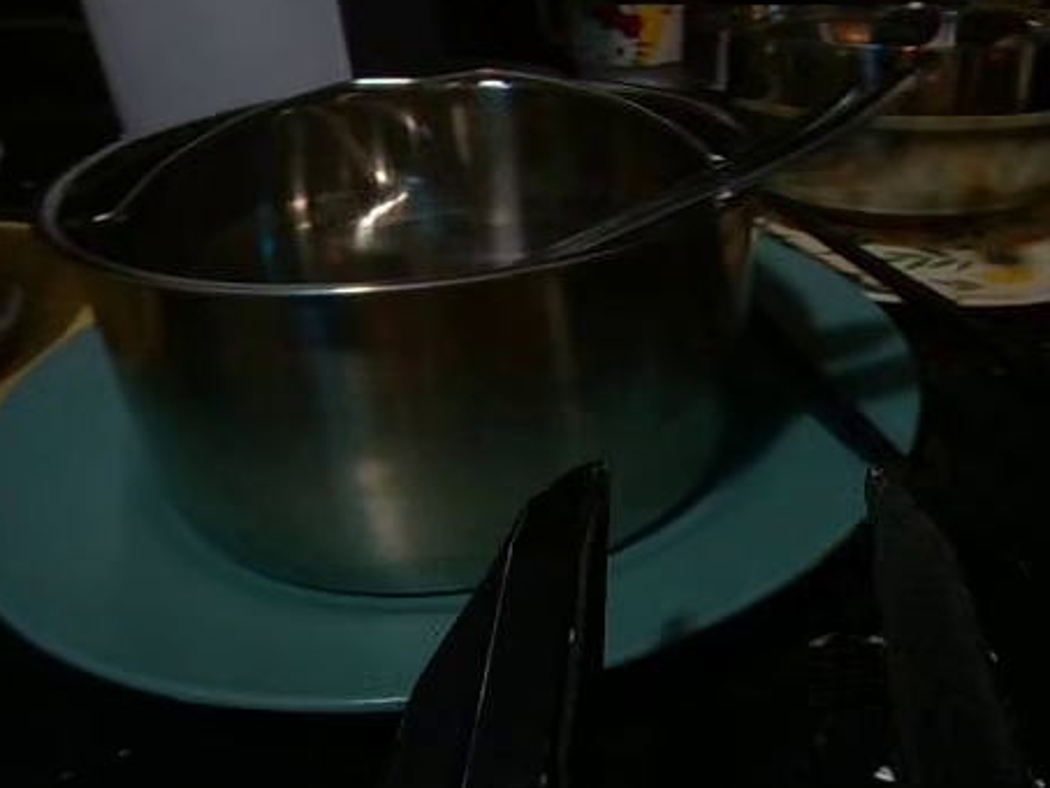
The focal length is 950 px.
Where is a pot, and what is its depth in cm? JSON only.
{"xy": [353, 392], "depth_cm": 15.8}
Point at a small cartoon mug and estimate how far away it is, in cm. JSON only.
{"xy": [610, 38], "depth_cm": 53.8}
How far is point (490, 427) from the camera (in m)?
0.17
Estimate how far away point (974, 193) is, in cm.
33.0
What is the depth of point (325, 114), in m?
0.25
